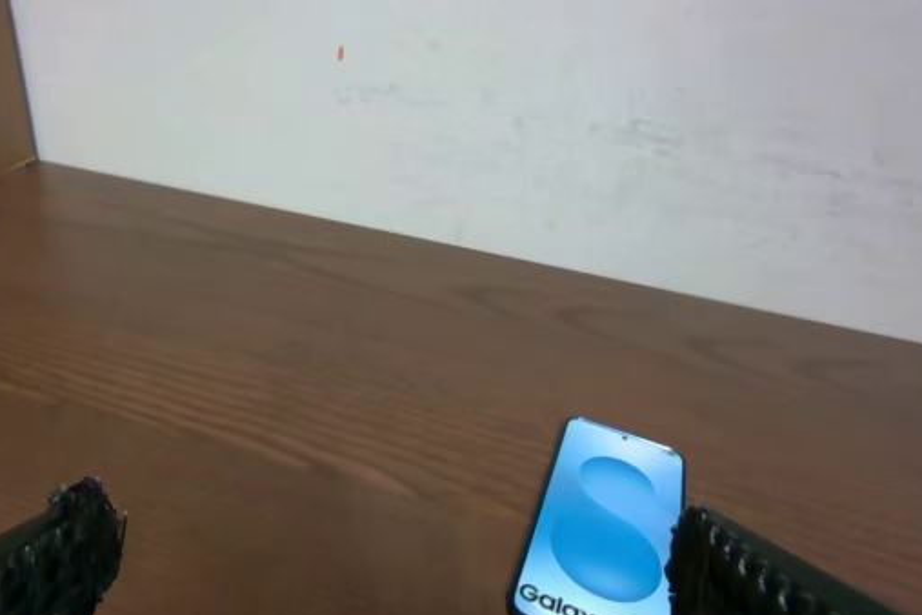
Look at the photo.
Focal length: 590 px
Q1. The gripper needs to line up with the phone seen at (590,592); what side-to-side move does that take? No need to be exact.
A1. 9 centimeters right to line up with the phone seen at (590,592).

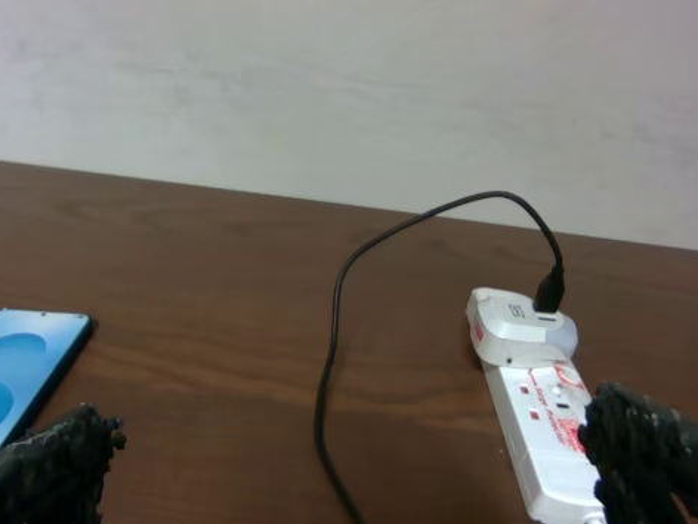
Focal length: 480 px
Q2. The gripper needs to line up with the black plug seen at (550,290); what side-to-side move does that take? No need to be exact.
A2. 15 centimeters right to line up with the black plug seen at (550,290).

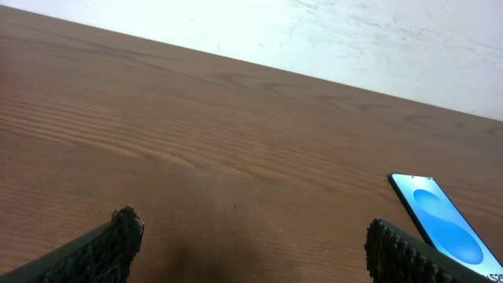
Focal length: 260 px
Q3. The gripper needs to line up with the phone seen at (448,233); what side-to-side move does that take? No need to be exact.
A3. 23 centimeters right to line up with the phone seen at (448,233).

